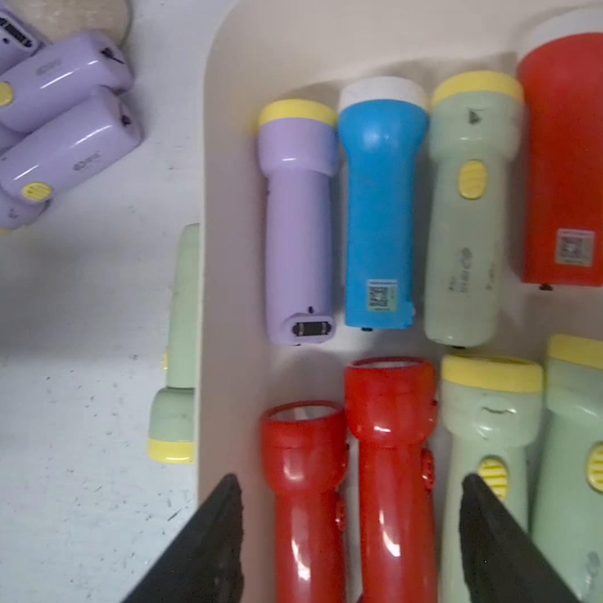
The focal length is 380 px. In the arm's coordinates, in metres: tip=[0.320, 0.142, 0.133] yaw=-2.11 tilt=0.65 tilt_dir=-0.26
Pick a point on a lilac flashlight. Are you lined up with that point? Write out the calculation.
Lilac flashlight: at (296, 141)
Where the gripper would land if lowered straight down: (390, 427)
Error right in the picture ~ -0.048 m
Error up in the picture ~ 0.130 m
Picture right, in the arm's axes = (cos(yaw), sin(yaw)) = (cos(-2.11), sin(-2.11)) = (-0.513, -0.858)
Picture up, in the arm's axes = (-sin(yaw), cos(yaw)) = (0.858, -0.513)
Move = error right * picture right + error up * picture up = -0.048 * (-0.513, -0.858) + 0.130 * (0.858, -0.513) = (0.136, -0.026) m
Goal = tip + move = (0.320, 0.142) + (0.136, -0.026) = (0.456, 0.116) m
Length of the move = sqrt(0.136**2 + (-0.026)**2) = 0.138 m
Lined up (within 0.02 m)? 0.138 >= 0.02, so no
